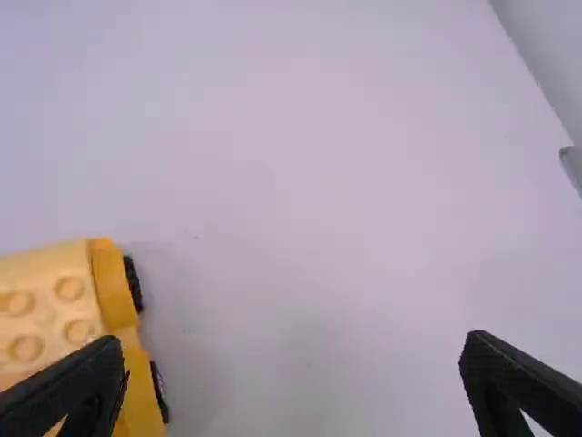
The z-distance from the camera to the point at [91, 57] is 8 inches.
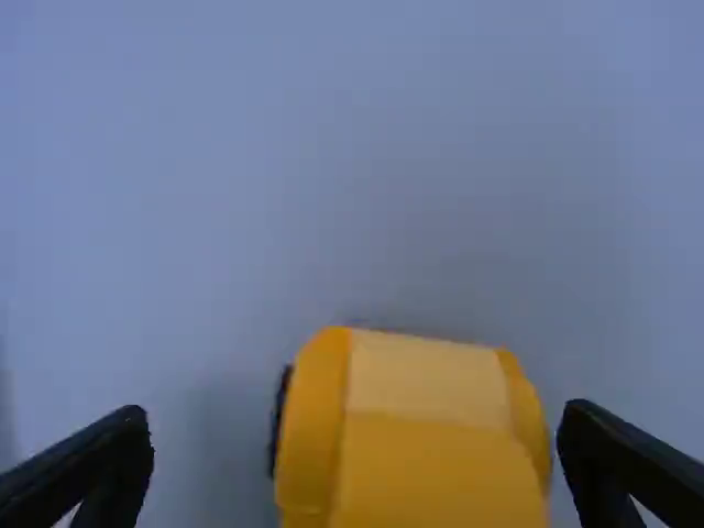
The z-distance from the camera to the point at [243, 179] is 5 inches.
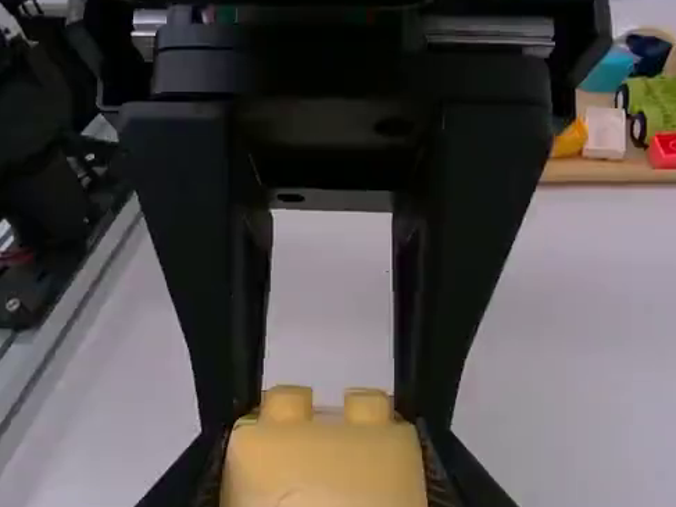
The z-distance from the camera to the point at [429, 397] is 4 inches.
